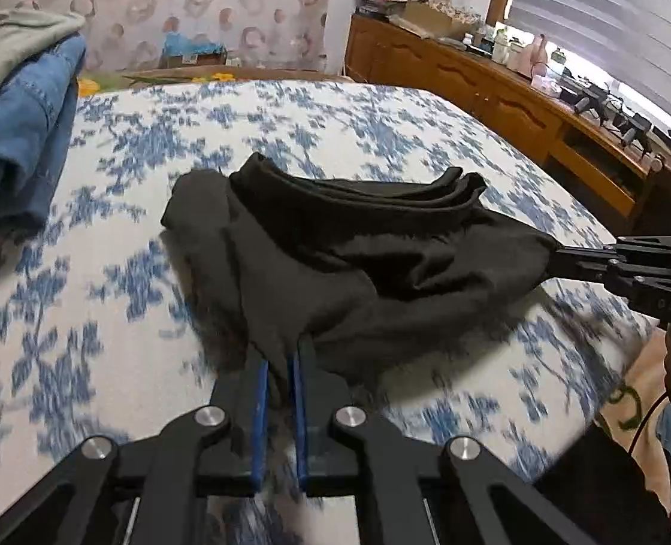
What's the depth of the surface at column 132, row 63 in this frame? Answer in a sentence.
It's roughly 1536 mm from the lens.
Guess how far the surface at column 167, row 265 is from the lens. Answer in a sentence.
The camera is 182 mm from the surface at column 167, row 265.
What's the camera's distance to the surface at column 84, row 7? Answer in a sentence.
It's 1162 mm away.
